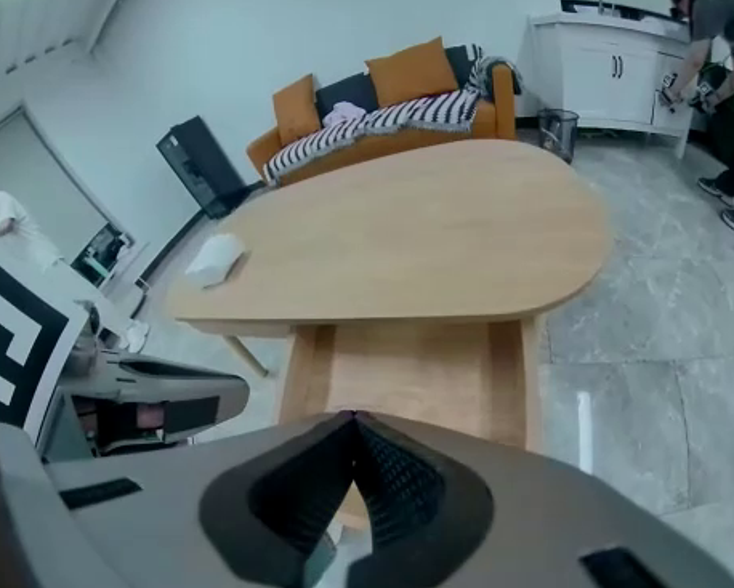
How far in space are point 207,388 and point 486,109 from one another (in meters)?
1.483

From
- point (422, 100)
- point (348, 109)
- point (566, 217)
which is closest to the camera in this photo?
point (566, 217)

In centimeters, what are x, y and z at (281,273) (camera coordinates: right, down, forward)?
(-15.1, -3.7, 41.2)

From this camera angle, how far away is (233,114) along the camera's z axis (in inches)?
70.62

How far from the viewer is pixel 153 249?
7.409ft

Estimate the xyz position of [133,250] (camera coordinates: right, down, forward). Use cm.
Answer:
(-261.9, -49.9, 205.3)

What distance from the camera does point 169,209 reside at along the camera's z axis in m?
2.368

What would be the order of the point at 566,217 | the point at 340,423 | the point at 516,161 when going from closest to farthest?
1. the point at 340,423
2. the point at 566,217
3. the point at 516,161

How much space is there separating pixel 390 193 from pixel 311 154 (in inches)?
48.56

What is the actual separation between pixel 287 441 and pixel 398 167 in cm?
57.9

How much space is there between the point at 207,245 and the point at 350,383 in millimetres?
423

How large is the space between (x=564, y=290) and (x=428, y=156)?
17.43 inches

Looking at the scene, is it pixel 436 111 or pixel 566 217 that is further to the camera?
pixel 436 111

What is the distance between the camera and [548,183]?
1.085 ft

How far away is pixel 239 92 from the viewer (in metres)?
1.616

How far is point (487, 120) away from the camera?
1.017 metres

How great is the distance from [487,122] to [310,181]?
1.022 m

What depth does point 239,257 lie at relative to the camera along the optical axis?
515 mm

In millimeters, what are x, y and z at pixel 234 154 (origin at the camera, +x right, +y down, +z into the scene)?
(-1376, -1474, 2144)

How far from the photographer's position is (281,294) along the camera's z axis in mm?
375

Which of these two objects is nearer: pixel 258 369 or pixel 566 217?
pixel 566 217

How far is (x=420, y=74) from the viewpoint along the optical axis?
1.206 meters
